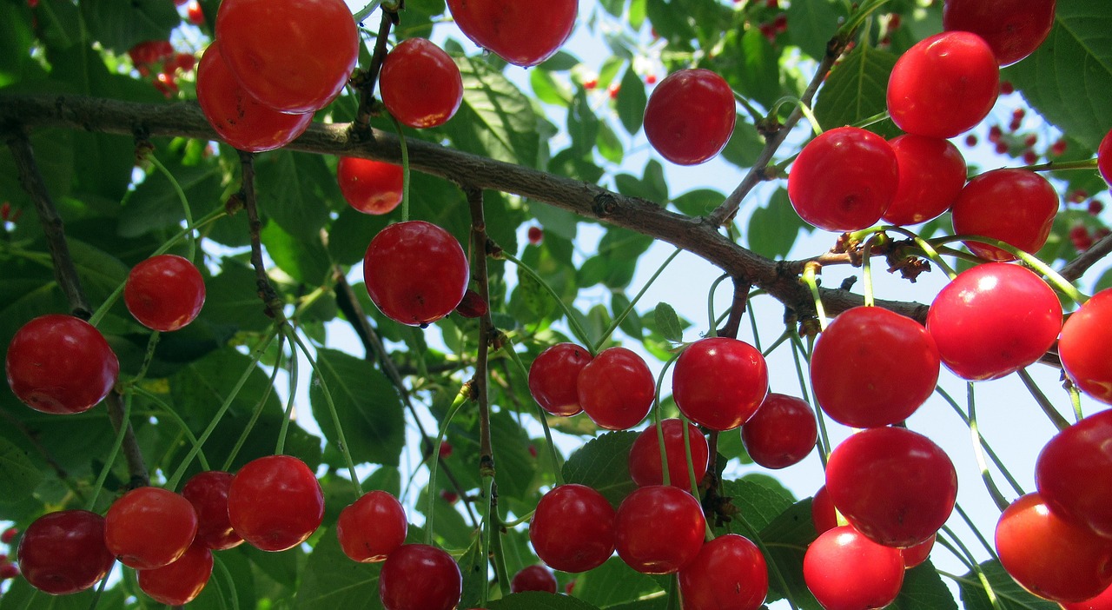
Operator: Would the ripe red cherry near column 993, row 321 go between two walls 42 mm apart? (Y/N)
Robot: Y.
Operator: Could you estimate how far the ripe red cherry near column 993, row 321 is from the camera?
Robot: It's roughly 142 mm from the lens.
